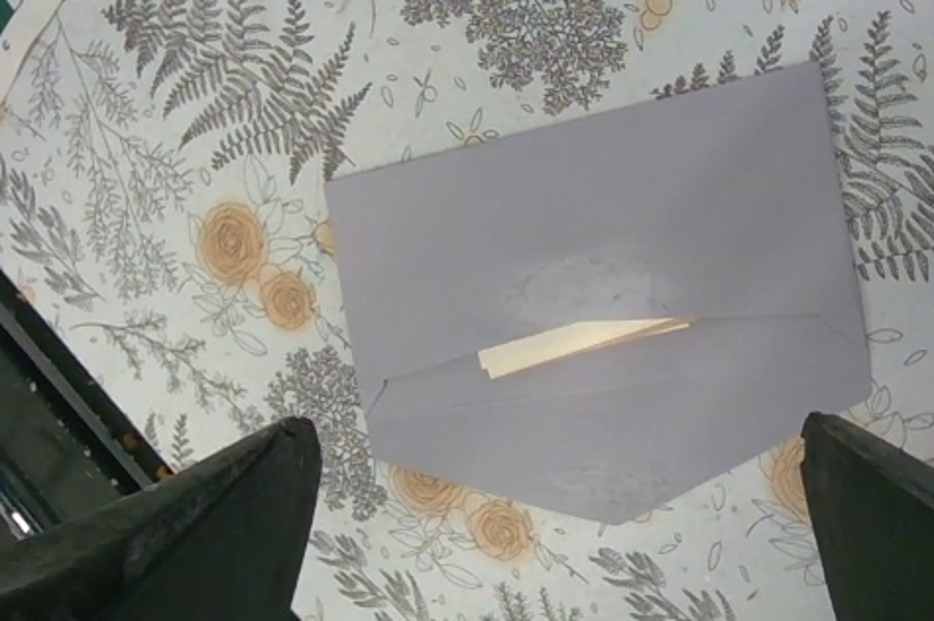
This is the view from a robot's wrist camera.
The envelope located at (649,215), relative to the gripper: left side or right side? right
What's the forward offset of the envelope located at (649,215) from the fingertips along the tool axis, in cm? Digits only. 17
